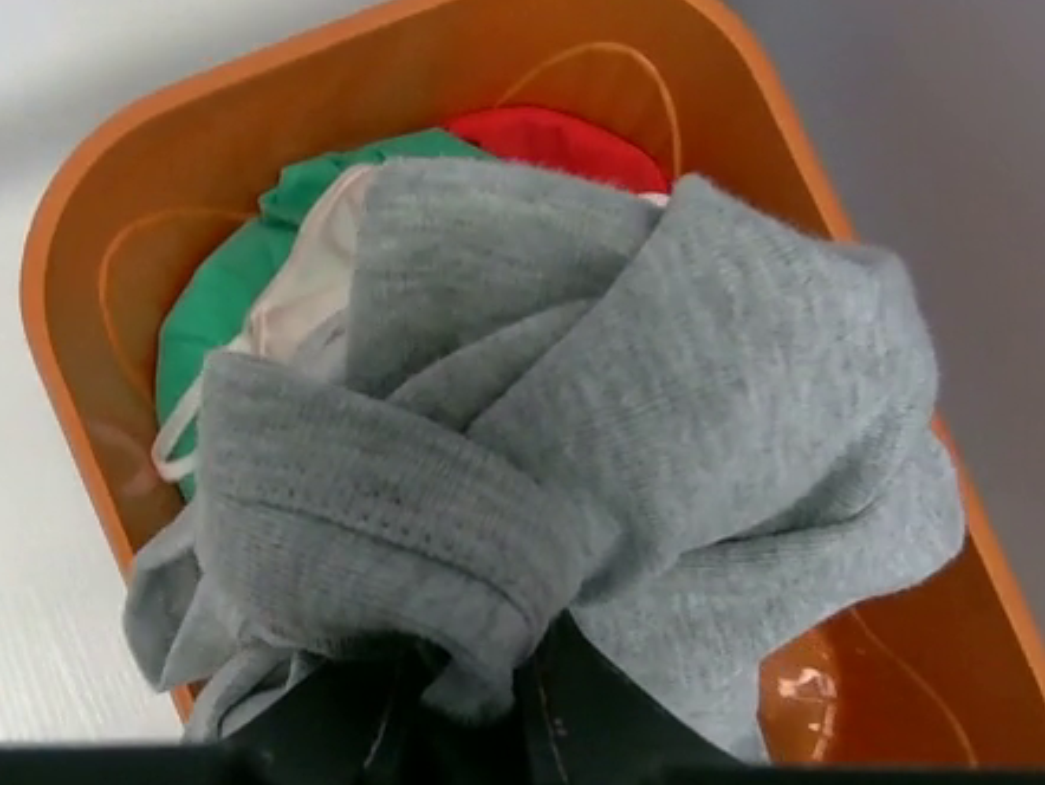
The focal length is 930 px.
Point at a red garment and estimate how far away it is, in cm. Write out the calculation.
Location: (542, 138)
Opposite edges: (458, 116), (661, 169)
Apparent size = sqrt((661 - 458)**2 + (169 - 116)**2) = 210 px
True size ~ 9.1 cm
Depth = focal length * true size / apparent size = 930 * 9.1 / 210 = 40.3 cm
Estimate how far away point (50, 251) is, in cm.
30.7
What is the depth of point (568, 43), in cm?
37.3
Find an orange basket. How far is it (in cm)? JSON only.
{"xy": [932, 672], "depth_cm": 37.5}
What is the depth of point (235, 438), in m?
0.11
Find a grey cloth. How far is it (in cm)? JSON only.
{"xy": [615, 410], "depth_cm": 11.9}
